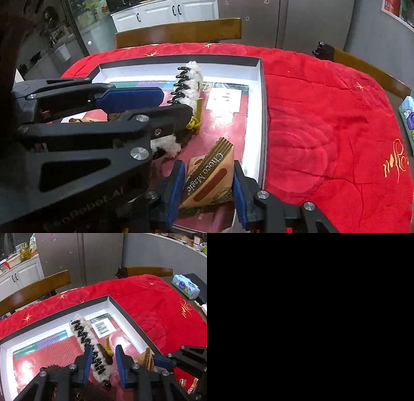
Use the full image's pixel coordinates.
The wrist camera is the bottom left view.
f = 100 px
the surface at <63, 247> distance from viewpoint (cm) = 71.0
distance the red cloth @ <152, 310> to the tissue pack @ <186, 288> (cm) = 28.2
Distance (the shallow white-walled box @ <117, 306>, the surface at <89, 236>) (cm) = 92.9
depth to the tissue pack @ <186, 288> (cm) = 32.8
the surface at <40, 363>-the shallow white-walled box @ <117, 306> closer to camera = surface at <40, 363>
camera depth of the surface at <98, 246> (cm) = 84.3
